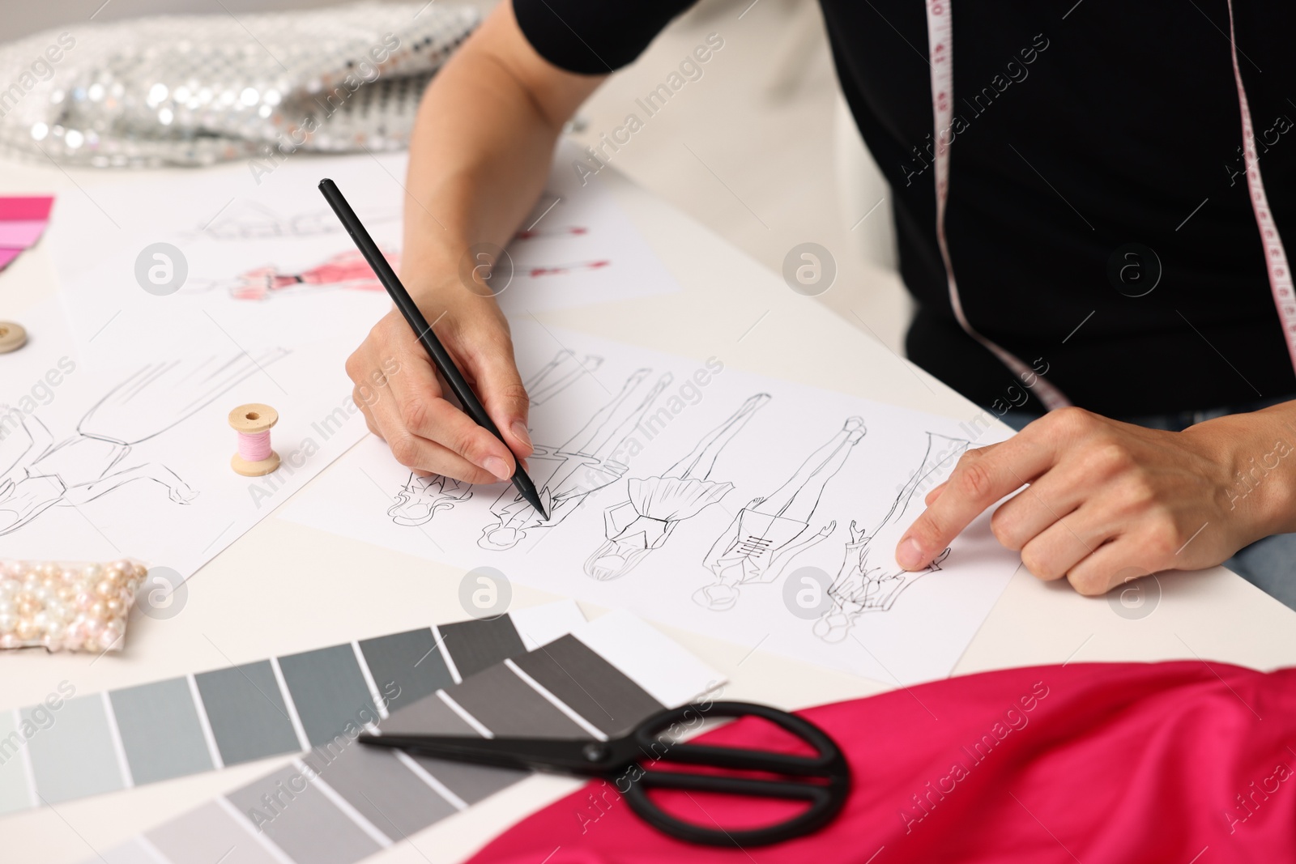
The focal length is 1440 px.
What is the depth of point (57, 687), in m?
0.485
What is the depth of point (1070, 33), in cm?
64.9
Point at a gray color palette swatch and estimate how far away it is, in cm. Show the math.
Pixel: (161, 731)
Edge pixels: (139, 687), (181, 775)
Apparent span = √((181 - 139)² + (775 - 687)²) = 98 px
Physical span ≈ 3.2 cm
Depth = focal length · physical span / apparent span = 1440 · 3.2 / 98 = 47.0 cm
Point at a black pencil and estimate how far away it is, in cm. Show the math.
Pixel: (424, 330)
Edge pixels: (323, 180), (548, 517)
Apparent span = √((548 - 323)² + (517 - 180)²) = 405 px
Physical span ≈ 16.2 cm
Depth = focal length · physical span / apparent span = 1440 · 16.2 / 405 = 57.6 cm
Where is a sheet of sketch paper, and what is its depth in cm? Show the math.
Pixel: (704, 508)
Edge pixels: (347, 456), (1015, 555)
Apparent span = √((1015 - 347)² + (555 - 456)²) = 675 px
Physical span ≈ 26.1 cm
Depth = focal length · physical span / apparent span = 1440 · 26.1 / 675 = 55.7 cm
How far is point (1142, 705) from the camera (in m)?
0.483
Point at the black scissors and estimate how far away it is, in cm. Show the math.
Pixel: (651, 749)
Edge pixels: (360, 738), (849, 784)
Apparent span = √((849 - 360)² + (784 - 738)²) = 491 px
Physical span ≈ 15.7 cm
Depth = focal length · physical span / apparent span = 1440 · 15.7 / 491 = 46.0 cm
